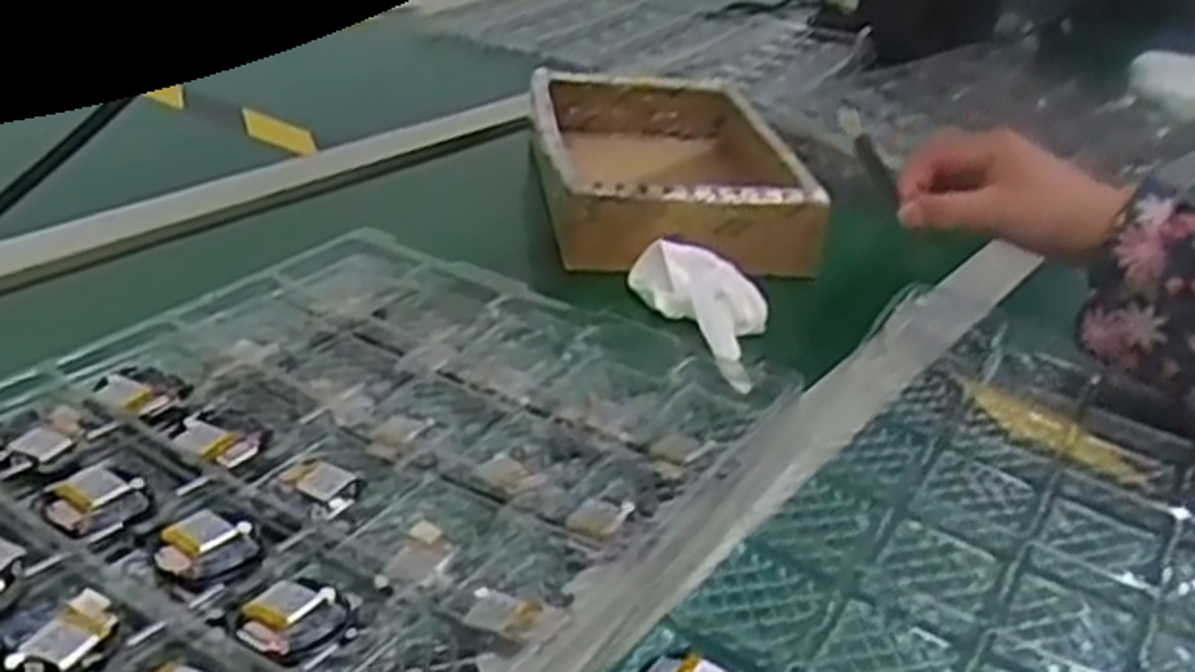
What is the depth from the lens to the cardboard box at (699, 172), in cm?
89.7
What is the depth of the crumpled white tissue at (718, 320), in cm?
72.2
